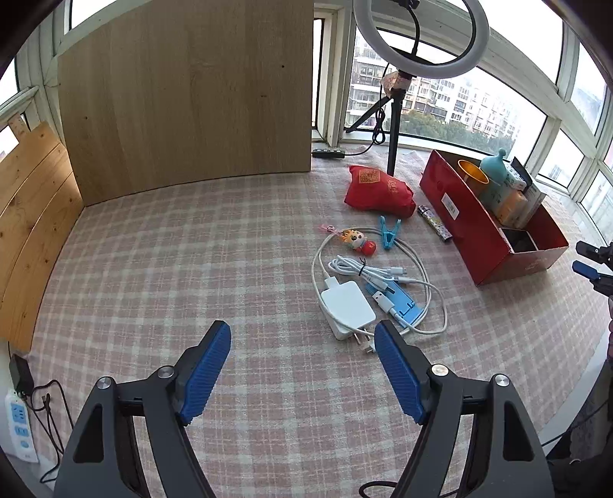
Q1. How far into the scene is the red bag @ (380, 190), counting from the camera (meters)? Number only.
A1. 0.349

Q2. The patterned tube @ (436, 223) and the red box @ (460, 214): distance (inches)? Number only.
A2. 1.9

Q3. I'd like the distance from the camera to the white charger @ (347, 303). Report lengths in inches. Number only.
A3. 9.8

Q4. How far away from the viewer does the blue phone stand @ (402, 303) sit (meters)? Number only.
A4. 0.271

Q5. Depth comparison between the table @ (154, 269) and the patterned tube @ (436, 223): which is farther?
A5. patterned tube

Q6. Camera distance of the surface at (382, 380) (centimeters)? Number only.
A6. 21.9

